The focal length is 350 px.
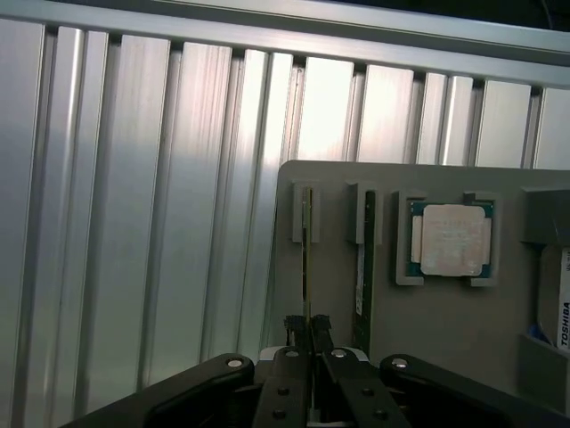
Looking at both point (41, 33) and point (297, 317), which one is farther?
point (41, 33)

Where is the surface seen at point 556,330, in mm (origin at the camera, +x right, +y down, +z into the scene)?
(162, 67, 207)

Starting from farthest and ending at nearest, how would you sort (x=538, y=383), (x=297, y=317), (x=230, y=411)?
1. (x=538, y=383)
2. (x=297, y=317)
3. (x=230, y=411)

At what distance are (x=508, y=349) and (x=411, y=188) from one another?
12.5cm

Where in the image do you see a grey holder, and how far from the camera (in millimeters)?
(445,330), 226 millimeters

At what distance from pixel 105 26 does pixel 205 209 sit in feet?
0.443

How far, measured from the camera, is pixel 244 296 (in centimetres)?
23.1

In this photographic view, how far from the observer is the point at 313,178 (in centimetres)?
22.3

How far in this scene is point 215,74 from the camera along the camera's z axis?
227 millimetres

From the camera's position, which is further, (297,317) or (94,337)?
(94,337)

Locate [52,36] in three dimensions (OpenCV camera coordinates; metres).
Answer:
(-0.151, -0.119, 0.226)

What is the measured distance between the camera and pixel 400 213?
0.703 feet

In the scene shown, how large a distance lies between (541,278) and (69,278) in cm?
30.4

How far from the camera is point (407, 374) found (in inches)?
3.78

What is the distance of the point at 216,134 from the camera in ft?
0.749

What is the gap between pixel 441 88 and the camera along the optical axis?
23.1 cm

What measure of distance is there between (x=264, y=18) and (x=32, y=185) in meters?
0.186

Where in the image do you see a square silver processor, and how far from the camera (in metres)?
[449, 239], 0.212 metres

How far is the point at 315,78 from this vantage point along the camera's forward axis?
0.750 ft
